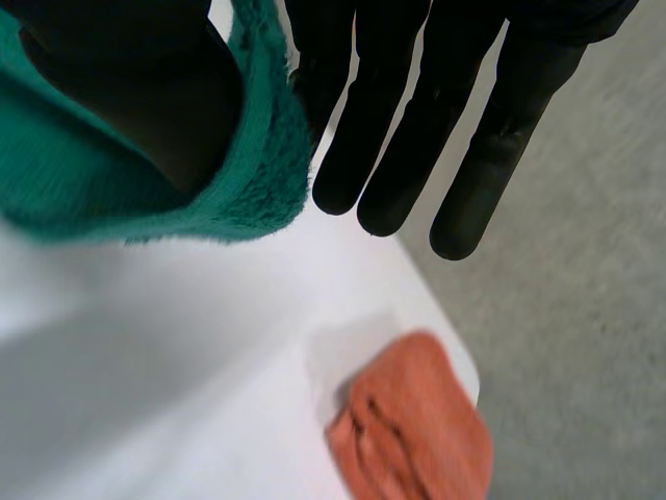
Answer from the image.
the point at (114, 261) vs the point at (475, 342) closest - The point at (114, 261)
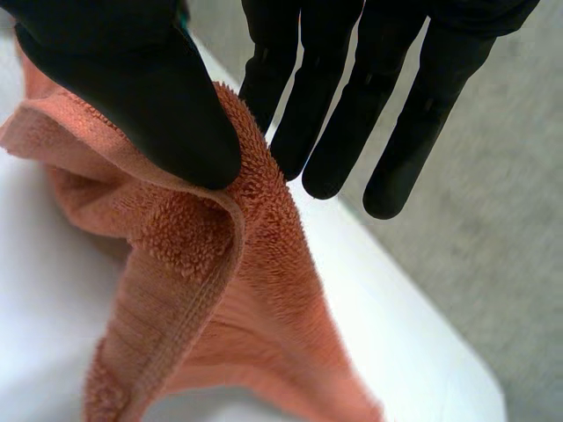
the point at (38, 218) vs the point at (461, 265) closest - The point at (38, 218)
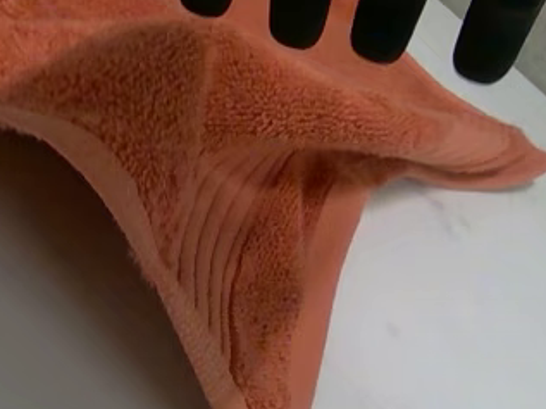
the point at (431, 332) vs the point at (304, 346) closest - The point at (304, 346)
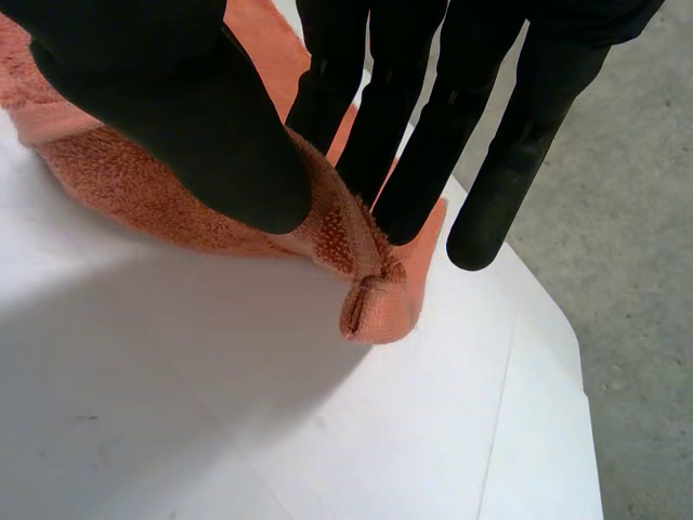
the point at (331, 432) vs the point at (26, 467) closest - The point at (26, 467)
